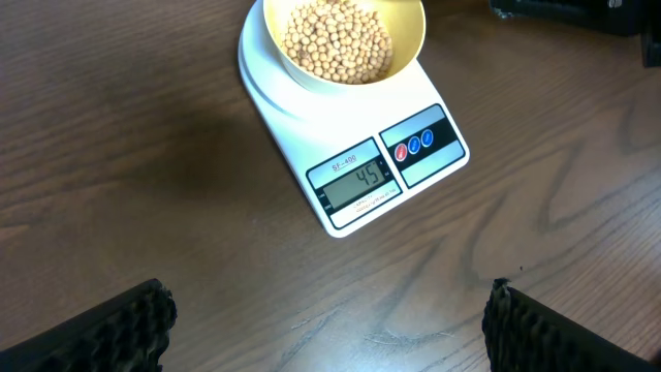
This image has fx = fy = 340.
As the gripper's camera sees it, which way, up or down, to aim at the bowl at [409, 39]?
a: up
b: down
a
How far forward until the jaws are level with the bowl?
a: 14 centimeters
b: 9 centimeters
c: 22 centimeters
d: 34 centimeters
c
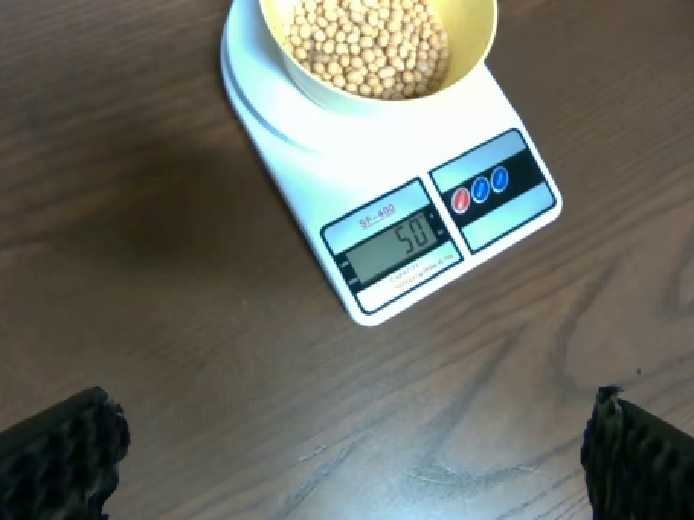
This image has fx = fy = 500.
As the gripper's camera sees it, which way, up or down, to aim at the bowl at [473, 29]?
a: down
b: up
b
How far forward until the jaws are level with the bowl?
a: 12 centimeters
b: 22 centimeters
b
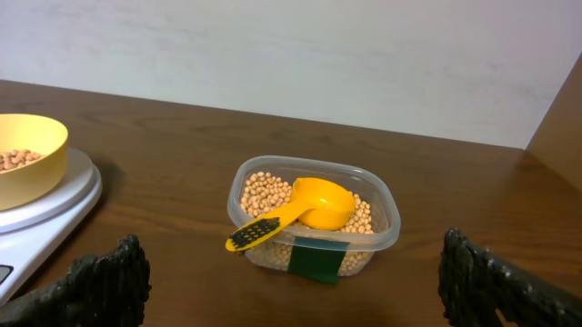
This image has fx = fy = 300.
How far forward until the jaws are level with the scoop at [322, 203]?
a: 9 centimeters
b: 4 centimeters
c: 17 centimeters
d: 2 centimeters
c
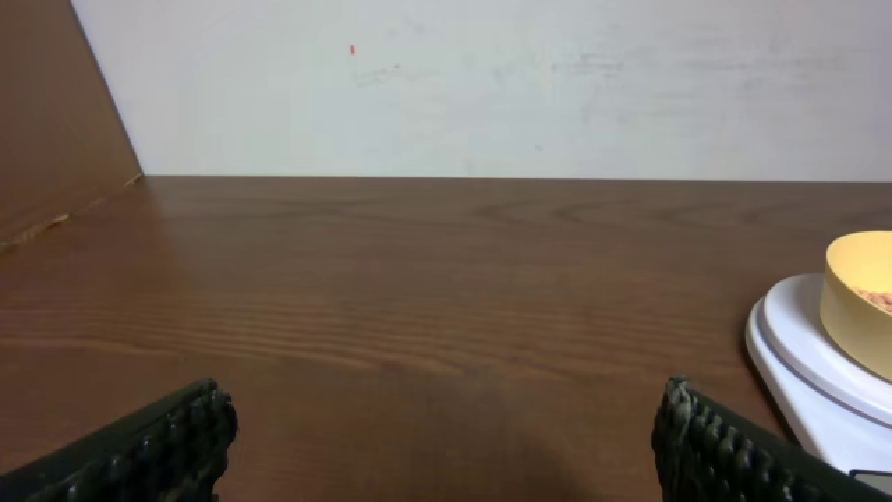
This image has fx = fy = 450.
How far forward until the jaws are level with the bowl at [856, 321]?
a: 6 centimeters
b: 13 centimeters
b
